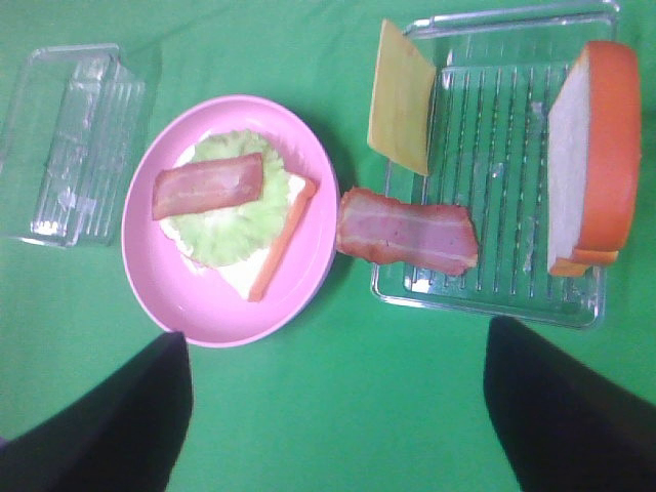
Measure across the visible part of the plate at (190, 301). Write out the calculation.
True span ≈ 20.0 cm
Opposite edges: (220, 345), (239, 96)
Apparent span = sqrt((239 - 220)^2 + (345 - 96)^2) = 250 px
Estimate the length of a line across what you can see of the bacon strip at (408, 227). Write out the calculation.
True span ≈ 4.1 cm
Opposite edges: (403, 261), (413, 205)
Apparent span = sqrt((413 - 403)^2 + (261 - 205)^2) = 57 px
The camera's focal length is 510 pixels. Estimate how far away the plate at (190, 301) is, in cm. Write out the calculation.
Depth = focal length * true span / apparent span = 510 * 20.0 / 250 = 40.8 cm
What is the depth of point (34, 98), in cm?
57.5
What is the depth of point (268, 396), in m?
0.40
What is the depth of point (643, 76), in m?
0.33
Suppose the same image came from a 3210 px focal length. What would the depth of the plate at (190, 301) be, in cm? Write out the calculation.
Depth = focal length * true span / apparent span = 3210 * 20.0 / 250 = 256.8 cm
